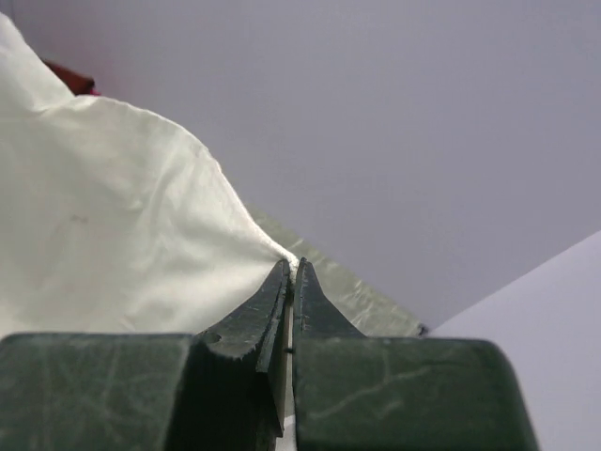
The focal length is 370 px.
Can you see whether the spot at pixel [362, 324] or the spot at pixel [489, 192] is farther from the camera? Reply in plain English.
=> Farther: the spot at pixel [362, 324]
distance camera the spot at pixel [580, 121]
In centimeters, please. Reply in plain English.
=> I'd say 49.2cm.
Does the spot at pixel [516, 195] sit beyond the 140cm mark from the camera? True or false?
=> false
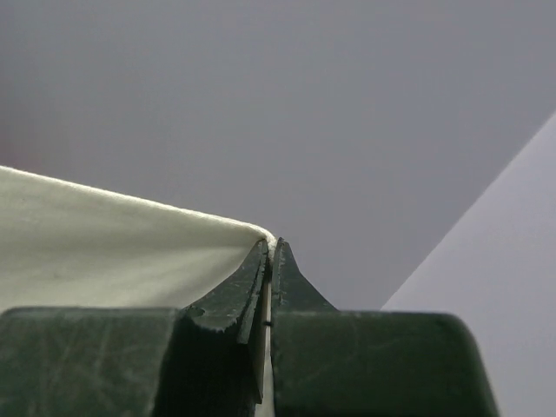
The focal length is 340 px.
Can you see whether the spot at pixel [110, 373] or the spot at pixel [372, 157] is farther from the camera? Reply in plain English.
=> Farther: the spot at pixel [372, 157]
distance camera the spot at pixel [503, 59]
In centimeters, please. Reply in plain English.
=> I'd say 50.3cm.
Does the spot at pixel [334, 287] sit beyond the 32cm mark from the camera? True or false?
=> true
